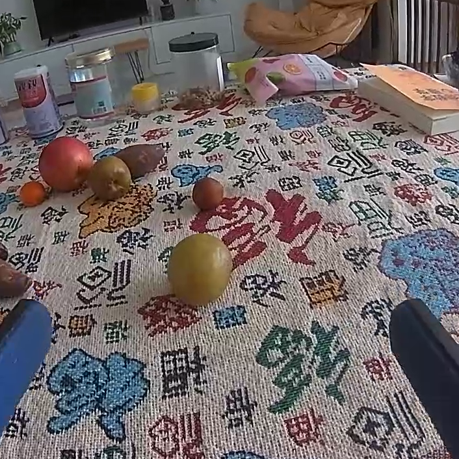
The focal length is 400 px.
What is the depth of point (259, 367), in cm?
24.1
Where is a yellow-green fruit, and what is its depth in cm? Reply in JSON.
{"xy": [199, 268], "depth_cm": 27.7}
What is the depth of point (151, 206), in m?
0.42
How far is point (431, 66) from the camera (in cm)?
202.0
